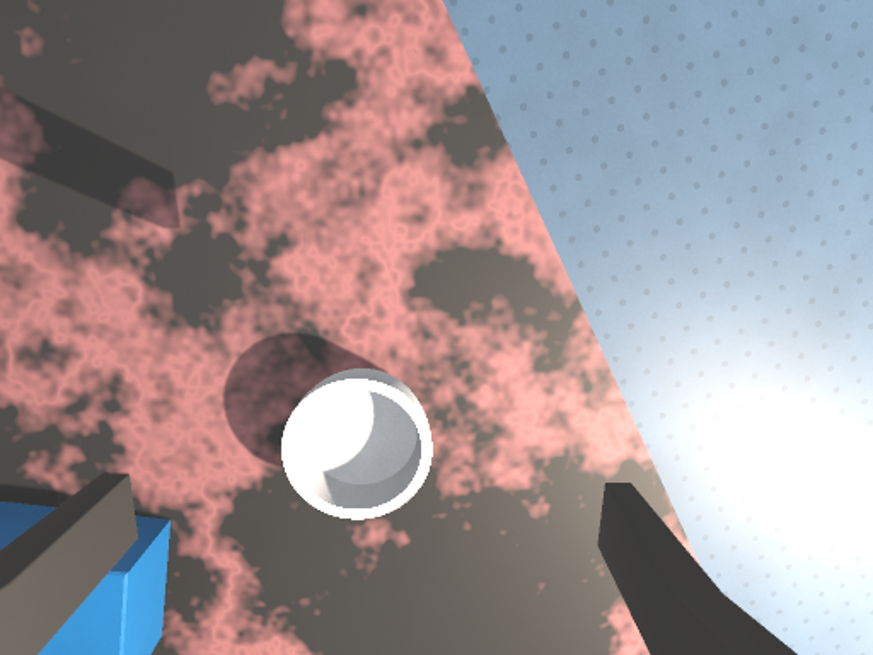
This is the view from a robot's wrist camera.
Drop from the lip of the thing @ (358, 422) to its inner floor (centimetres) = 1.6 cm
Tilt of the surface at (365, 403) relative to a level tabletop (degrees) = 0°
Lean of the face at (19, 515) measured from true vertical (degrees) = 0°
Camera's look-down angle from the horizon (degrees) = 78°
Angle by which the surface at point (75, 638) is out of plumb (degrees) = 90°
